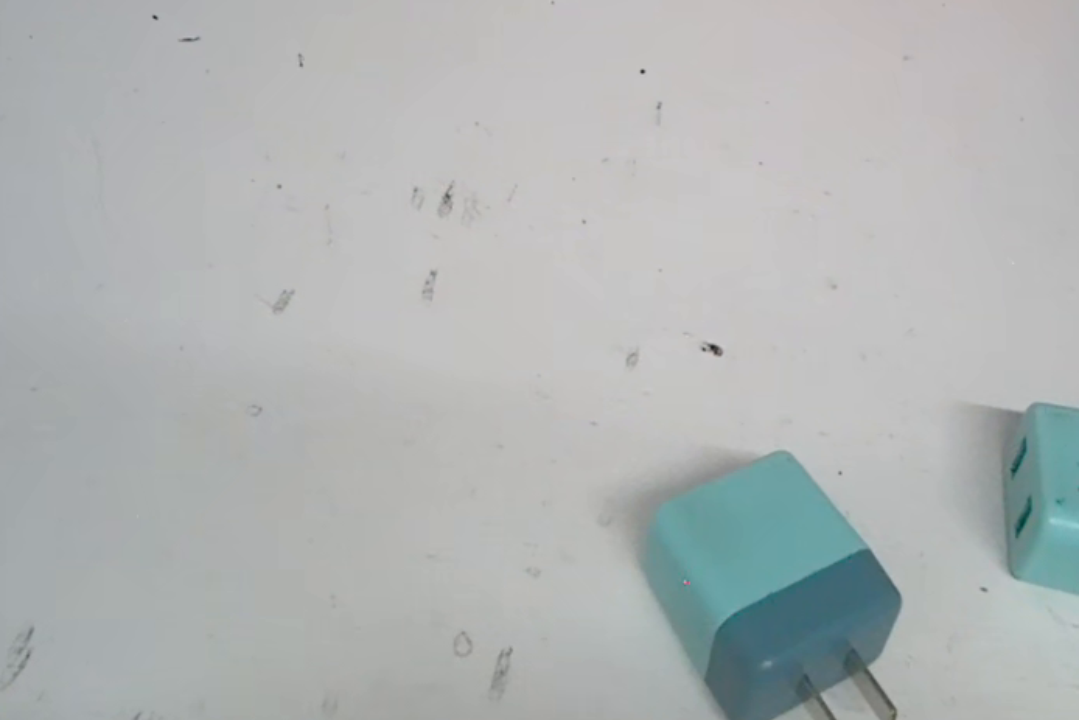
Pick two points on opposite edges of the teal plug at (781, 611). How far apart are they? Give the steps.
True size ~ 4.4 cm
Edge pixels: (693, 662), (875, 559)
Size in the image = sqrt((875 - 693)**2 + (662 - 559)**2) = 209 px
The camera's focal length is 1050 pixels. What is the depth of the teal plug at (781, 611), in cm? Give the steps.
Depth = focal length * true size / size in the image = 1050 * 4.4 / 209 = 22.1 cm
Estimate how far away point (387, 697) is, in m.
0.222
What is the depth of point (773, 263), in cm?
33.4
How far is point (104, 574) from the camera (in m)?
0.232
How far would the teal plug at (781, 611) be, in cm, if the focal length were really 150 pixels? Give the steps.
Depth = focal length * true size / size in the image = 150 * 4.4 / 209 = 3.2 cm
